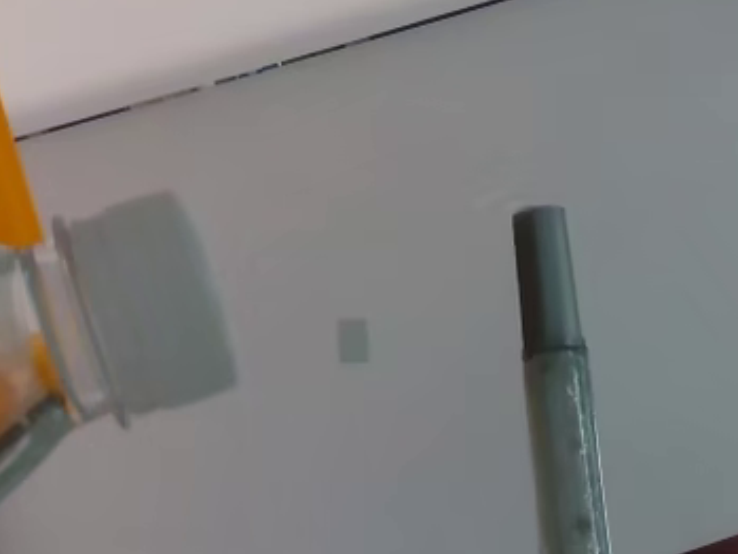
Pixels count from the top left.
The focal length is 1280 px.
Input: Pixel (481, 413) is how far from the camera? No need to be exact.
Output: It's roughly 0.86 m from the lens.
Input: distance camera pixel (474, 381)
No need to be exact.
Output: Somewhere near 0.87 m.
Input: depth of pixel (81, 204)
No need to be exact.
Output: That's 0.88 m.
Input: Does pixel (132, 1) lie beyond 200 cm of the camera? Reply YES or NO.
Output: NO
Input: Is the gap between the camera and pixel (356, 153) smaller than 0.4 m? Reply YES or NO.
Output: NO
